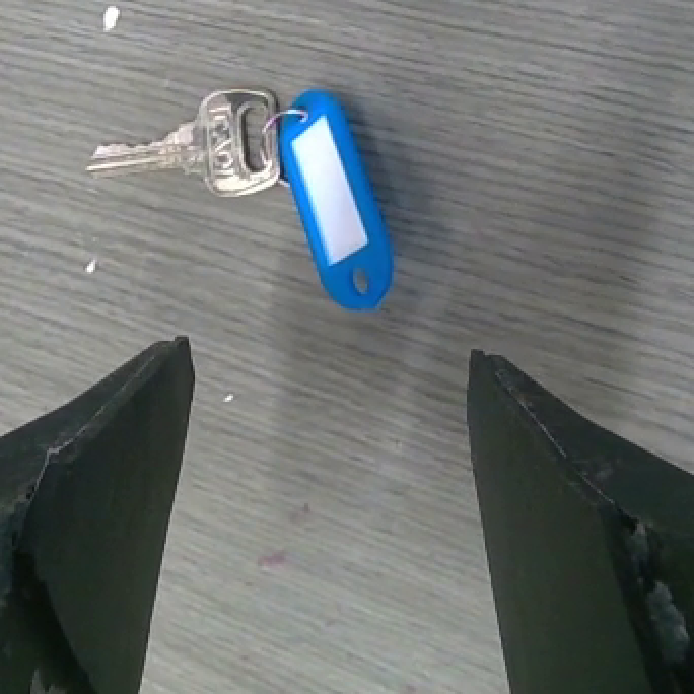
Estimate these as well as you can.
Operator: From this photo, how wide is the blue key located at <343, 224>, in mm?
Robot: About 16 millimetres across.
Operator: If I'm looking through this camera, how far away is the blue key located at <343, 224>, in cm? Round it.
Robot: Estimated at 16 centimetres.
